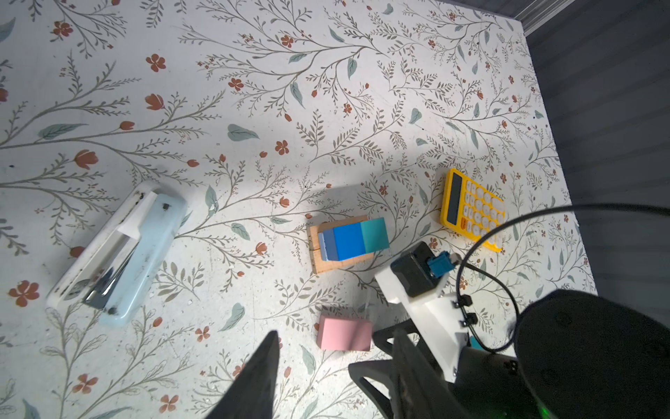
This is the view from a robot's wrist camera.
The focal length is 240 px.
### To keep a tool well away from the yellow calculator, on which side of the dark blue block @ column 350, row 242 should it wait, left or right in the image?
A. left B. right
A

### Should I advise someone starting from the stapler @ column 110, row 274 to search to the right in the image for the teal block @ column 375, row 237?
A. no B. yes
B

### On the horizontal interval spanning the centers of the stapler and the dark blue block @ column 350, row 242, which end, right or left, is the dark blue block @ column 350, row 242 at?
A. left B. right
B

### Suppose the robot wants the yellow calculator dead centre in its view. Should it rotate the camera right or left?
A. left B. right
B

### Working up from the photo's lower edge, would the pink block @ column 343, row 333 be met sooner than the yellow calculator?
A. yes B. no
A

### Moving the yellow calculator and the dark blue block @ column 350, row 242 only sideways so that one eclipses the other as seen from the camera, which gets eclipsed, the yellow calculator or the dark blue block @ column 350, row 242?
A. the yellow calculator B. the dark blue block
A

